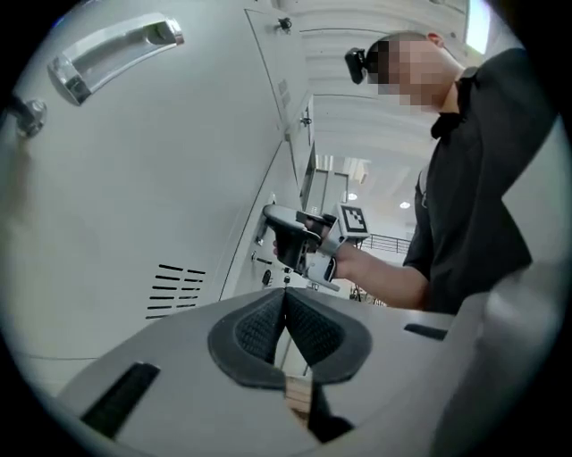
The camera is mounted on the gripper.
Between pixel (315, 334) and pixel (366, 224), the object deeper in the scene is pixel (366, 224).
The distance between the camera and pixel (383, 115) comes out to 44.1 inches.
Pixel (278, 276) appears at a camera distance of 17.6 inches.
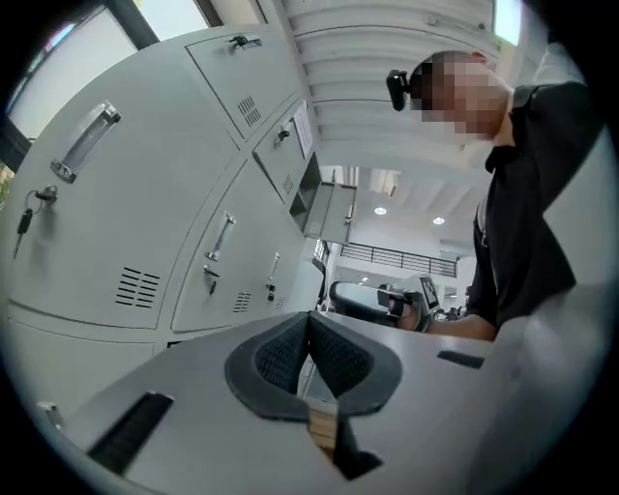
Between pixel (217, 142) and pixel (378, 276), the object deeper in the scene is pixel (378, 276).
The distance between the camera and pixel (371, 258) comes out to 228.9 inches.
Pixel (371, 148) appears at a camera distance of 57.5 inches.
